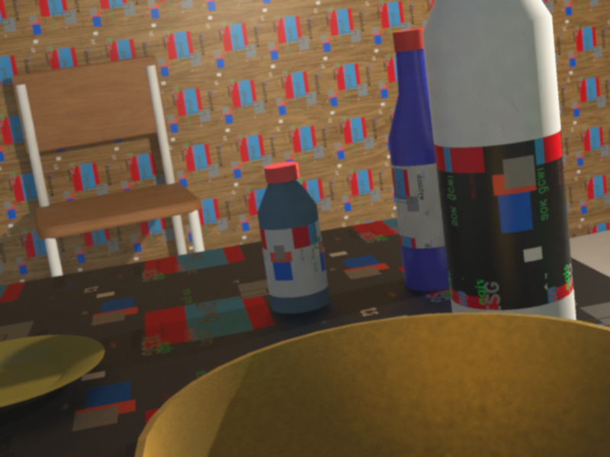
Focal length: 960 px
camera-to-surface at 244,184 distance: 3067 millimeters
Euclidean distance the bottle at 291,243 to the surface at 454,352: 414 millimeters
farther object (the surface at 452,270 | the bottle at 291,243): The bottle at 291,243
